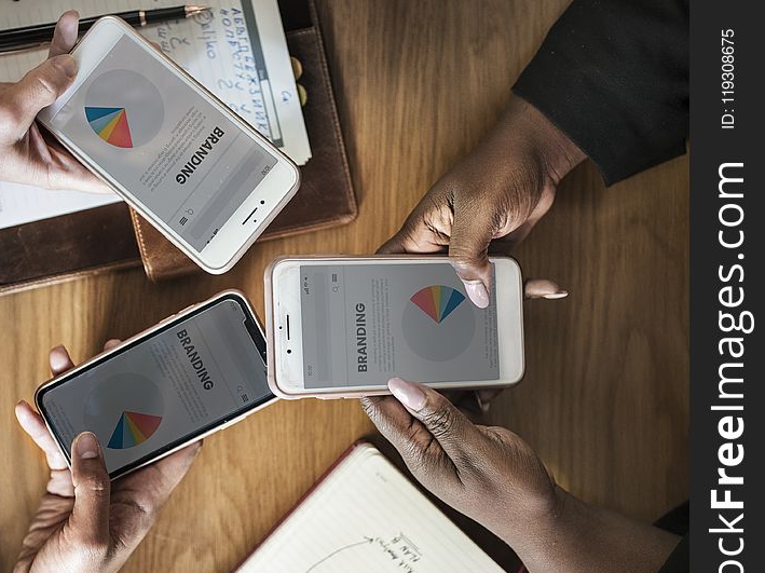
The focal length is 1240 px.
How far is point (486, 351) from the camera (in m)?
0.720
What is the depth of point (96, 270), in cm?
74.4
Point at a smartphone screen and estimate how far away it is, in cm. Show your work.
Location: (164, 385)
Edge pixels: (54, 435), (263, 342)
Size in the image = √((263 − 54)² + (435 − 342)²) = 229 px
Real size ≈ 13.4 cm
Distance = focal length × real size ÷ size in the image = 1240 × 13.4 ÷ 229 = 72.6 cm
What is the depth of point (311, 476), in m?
0.755
